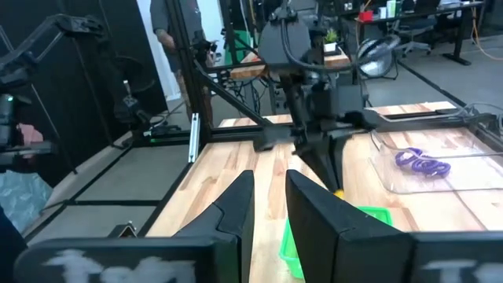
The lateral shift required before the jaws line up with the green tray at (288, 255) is 0.04 m to the right.
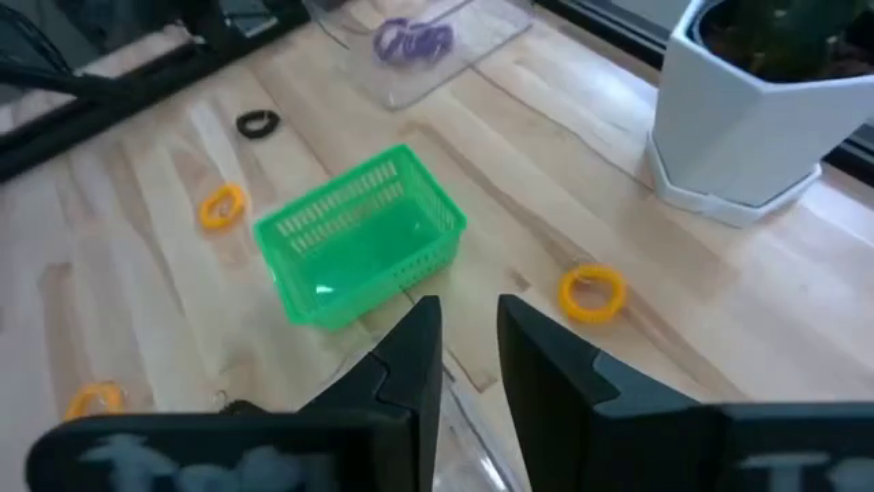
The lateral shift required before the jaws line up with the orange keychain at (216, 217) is 0.24 m to the left.
